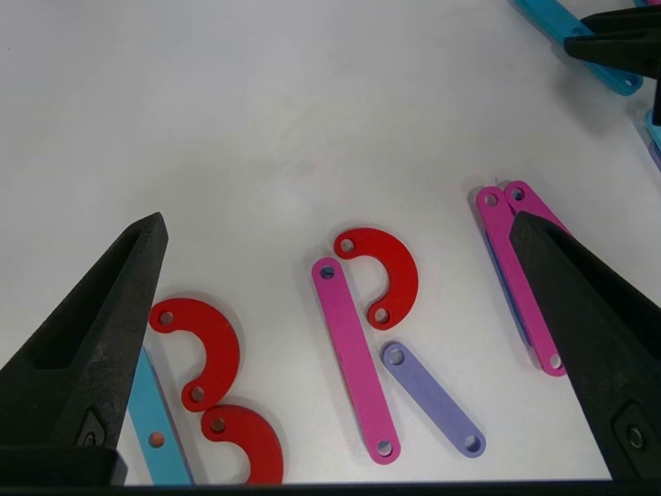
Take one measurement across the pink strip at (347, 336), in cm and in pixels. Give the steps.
True span ≈ 13.1 cm
Opposite edges: (322, 258), (388, 463)
Span in pixels = √((388 - 322)² + (463 - 258)²) = 215 px
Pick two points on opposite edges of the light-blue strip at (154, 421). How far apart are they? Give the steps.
True span ≈ 2.1 cm
Opposite edges: (135, 428), (169, 416)
Span in pixels = √((169 - 135)² + (428 - 416)²) = 36 px
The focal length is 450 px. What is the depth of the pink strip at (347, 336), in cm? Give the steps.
Depth = focal length · true span / span in pixels = 450 · 13.1 / 215 = 27.4 cm
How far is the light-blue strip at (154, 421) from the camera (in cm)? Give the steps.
Depth = focal length · true span / span in pixels = 450 · 2.1 / 36 = 26.2 cm
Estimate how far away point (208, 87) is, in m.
0.313
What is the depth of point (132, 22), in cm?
32.0
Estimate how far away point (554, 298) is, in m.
0.101
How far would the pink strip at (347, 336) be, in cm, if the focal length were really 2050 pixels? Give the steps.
Depth = focal length · true span / span in pixels = 2050 · 13.1 / 215 = 124.9 cm
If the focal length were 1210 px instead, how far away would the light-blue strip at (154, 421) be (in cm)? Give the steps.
Depth = focal length · true span / span in pixels = 1210 · 2.1 / 36 = 70.6 cm
